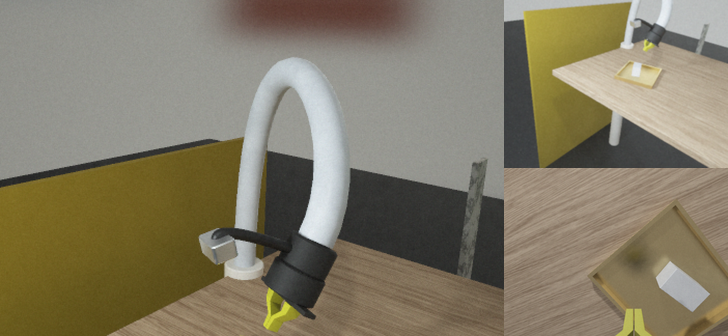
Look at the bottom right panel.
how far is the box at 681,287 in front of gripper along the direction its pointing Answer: 3.3 inches
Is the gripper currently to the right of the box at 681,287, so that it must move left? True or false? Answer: false
